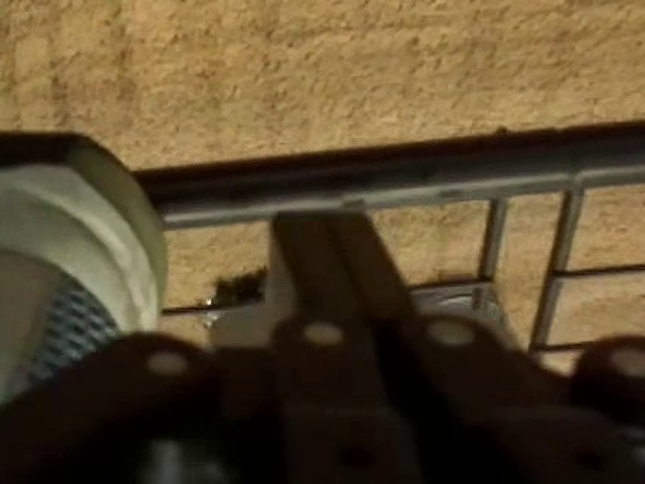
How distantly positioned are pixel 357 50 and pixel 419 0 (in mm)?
28

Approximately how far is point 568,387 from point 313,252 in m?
0.039

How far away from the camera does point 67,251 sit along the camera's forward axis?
0.637ft

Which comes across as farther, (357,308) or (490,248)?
(490,248)

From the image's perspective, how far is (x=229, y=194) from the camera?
8.12 inches

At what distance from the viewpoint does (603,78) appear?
42.4 centimetres

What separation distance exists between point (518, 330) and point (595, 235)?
6.5 cm

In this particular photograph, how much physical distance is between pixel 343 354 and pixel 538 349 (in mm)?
432

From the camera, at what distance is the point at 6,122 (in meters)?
0.395

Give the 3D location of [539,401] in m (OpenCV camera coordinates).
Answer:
(0.021, 0.016, 0.118)

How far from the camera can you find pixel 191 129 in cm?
41.0

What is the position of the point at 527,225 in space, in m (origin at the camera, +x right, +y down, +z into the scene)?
(0.082, -0.008, 0.484)

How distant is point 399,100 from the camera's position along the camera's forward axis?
0.416 metres

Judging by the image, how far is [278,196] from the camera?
0.207 m

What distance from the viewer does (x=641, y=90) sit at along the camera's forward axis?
0.431 meters

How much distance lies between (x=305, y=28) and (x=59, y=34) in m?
0.085

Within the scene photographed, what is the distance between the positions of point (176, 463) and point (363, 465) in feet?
0.095

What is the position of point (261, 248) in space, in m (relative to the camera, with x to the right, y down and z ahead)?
(-0.026, 0.002, 0.461)

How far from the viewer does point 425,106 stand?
420 millimetres
